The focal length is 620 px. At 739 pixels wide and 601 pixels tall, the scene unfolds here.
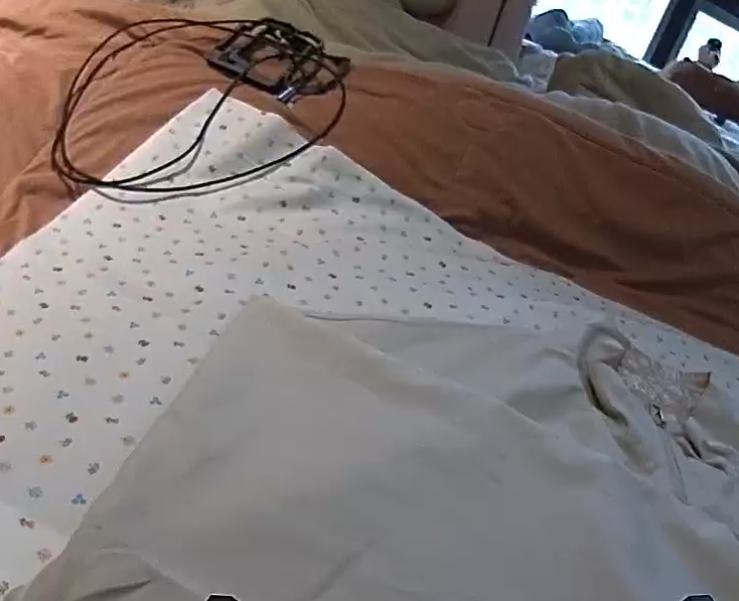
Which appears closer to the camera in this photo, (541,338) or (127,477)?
(127,477)

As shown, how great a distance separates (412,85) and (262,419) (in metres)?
0.508

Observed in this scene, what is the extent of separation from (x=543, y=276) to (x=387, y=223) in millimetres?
171

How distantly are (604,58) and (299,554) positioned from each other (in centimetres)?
103.5

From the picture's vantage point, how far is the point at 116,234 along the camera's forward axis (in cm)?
49.1

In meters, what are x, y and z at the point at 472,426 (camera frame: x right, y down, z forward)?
(0.062, 0.076, 0.365)

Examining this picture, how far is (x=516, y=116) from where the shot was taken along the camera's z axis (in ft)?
2.299

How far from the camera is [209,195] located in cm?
57.4

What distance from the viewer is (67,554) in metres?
0.206

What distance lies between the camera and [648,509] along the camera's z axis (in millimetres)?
337

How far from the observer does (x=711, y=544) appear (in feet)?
1.038

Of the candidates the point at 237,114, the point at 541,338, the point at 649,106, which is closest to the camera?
the point at 541,338

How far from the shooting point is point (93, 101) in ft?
1.931

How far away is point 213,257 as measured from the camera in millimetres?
490

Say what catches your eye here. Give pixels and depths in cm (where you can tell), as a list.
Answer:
- black cable coil (210, 98)
- large beige jacket (452, 541): 28.3 cm

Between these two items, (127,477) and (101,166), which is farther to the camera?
(101,166)

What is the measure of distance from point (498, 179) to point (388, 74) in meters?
0.191

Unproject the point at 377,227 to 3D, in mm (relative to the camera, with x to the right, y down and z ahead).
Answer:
(6, -73, 611)
